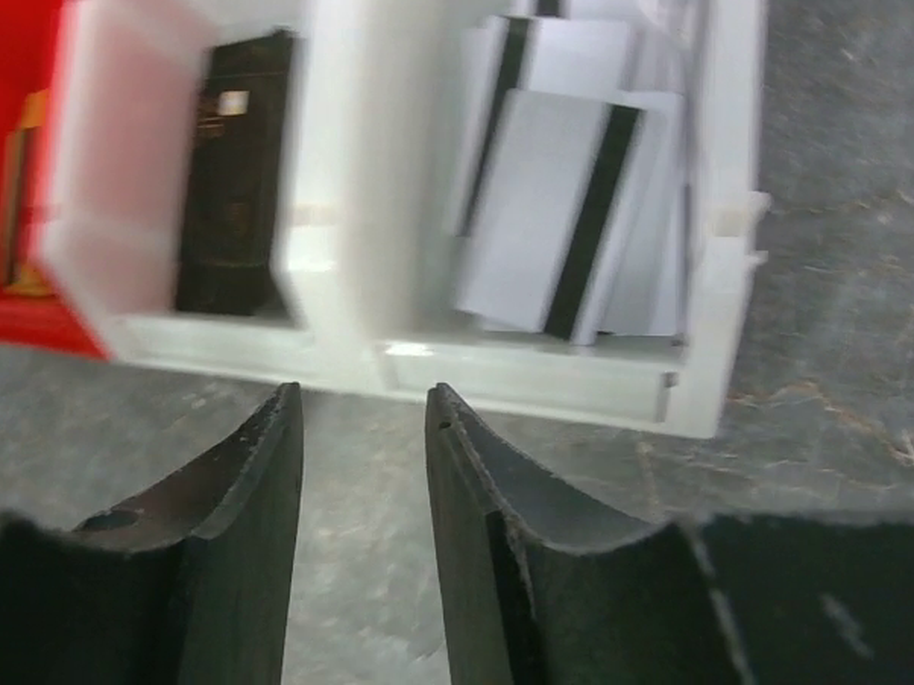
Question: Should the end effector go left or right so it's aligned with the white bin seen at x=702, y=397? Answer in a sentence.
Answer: The white bin seen at x=702, y=397 lies to the gripper's right.

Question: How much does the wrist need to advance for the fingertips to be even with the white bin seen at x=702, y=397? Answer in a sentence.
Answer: Counting only the direction the gripper points, the white bin seen at x=702, y=397 is ahead of the jaw tips by 2 cm.

